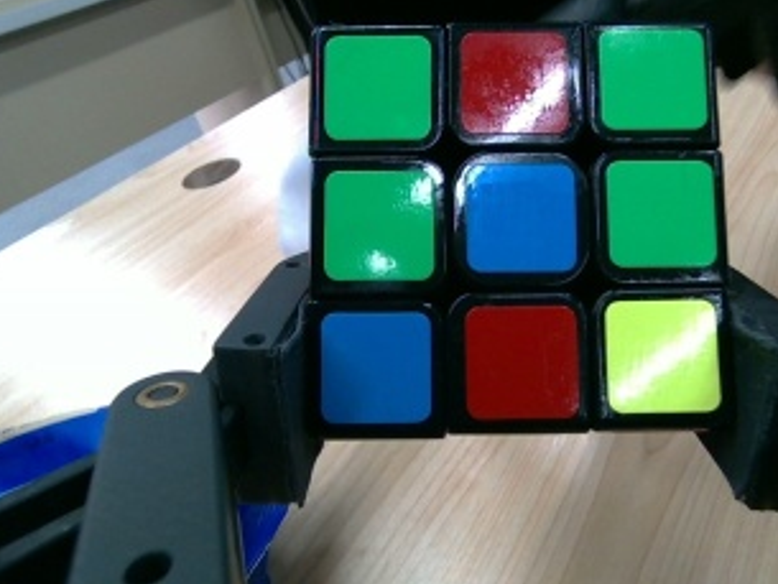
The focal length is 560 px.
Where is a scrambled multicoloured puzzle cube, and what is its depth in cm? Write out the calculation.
Pixel: (519, 309)
Edge pixels: (313, 231), (724, 226)
Apparent size = √((724 − 313)² + (231 − 226)²) = 411 px
Actual size ≈ 5.9 cm
Distance = focal length × actual size ÷ apparent size = 560 × 5.9 ÷ 411 = 8.0 cm
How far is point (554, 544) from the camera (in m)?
0.174
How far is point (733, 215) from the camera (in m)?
0.284
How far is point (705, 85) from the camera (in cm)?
8.0
